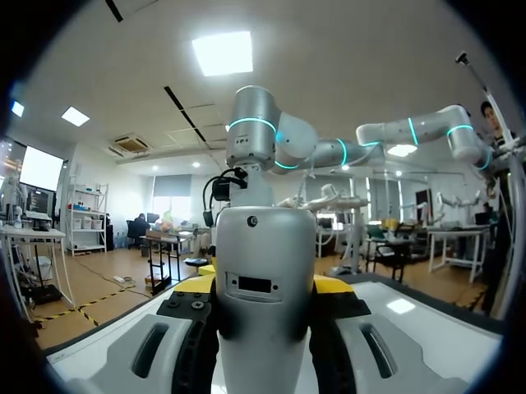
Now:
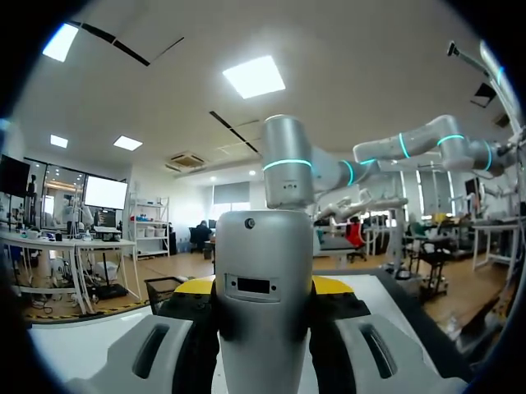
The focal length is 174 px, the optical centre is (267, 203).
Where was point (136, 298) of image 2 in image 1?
[69, 304]
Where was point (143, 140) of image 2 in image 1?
[91, 115]
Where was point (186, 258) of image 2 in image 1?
[123, 255]
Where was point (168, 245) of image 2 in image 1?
[104, 240]
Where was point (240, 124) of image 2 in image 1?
[193, 106]
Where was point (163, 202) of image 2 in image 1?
[103, 190]
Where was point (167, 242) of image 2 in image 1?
[104, 236]
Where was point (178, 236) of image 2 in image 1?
[116, 230]
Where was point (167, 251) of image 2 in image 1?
[104, 246]
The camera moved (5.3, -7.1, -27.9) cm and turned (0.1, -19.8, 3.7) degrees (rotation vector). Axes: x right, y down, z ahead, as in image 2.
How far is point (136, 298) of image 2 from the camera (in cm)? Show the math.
Match in image 1: (69, 304)
Lens distortion: too large to triangulate
Depth by eye ≈ 145.7 cm
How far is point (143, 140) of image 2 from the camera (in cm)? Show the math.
Match in image 1: (91, 115)
Lens distortion: too large to triangulate
Depth by eye ≈ 274.8 cm
